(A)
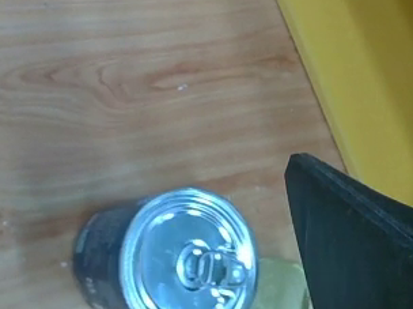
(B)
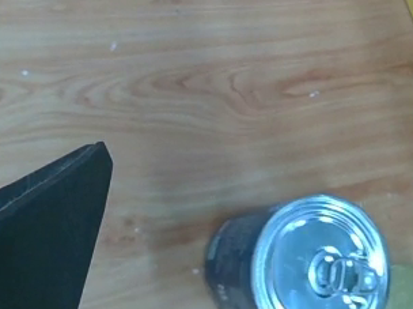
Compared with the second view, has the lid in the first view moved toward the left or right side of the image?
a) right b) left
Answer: b)
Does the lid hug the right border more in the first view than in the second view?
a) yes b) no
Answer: b)
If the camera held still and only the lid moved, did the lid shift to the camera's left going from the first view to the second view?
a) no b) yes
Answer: a)
